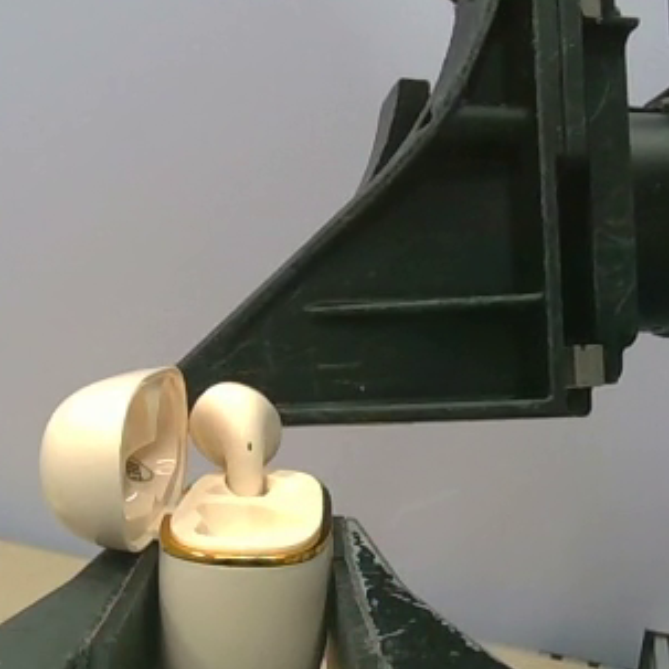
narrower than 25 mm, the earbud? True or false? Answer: true
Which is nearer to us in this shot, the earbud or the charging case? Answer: the charging case
